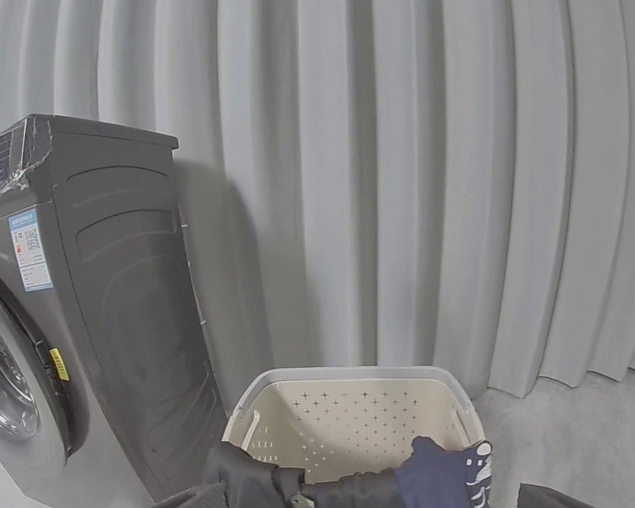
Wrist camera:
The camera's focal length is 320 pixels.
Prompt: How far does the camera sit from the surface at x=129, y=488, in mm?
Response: 456 mm

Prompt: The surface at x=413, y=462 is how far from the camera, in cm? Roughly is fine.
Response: 32 cm

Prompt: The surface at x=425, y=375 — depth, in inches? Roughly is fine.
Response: 21 in

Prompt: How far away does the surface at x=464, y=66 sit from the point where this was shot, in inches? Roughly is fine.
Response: 30 in

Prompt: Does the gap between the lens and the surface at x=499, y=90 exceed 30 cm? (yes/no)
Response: Yes

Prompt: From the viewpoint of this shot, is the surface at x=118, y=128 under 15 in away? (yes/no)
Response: No

